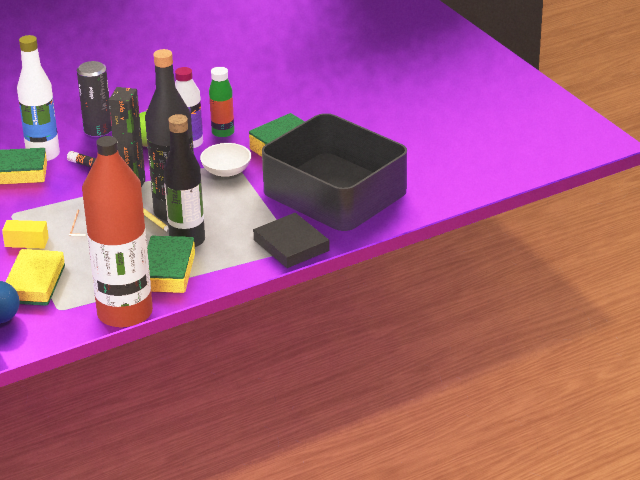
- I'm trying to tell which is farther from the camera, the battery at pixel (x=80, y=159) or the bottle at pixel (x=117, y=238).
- The battery
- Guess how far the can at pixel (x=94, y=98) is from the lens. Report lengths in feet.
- 9.8 feet
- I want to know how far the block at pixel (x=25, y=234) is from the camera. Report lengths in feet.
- 9.0 feet
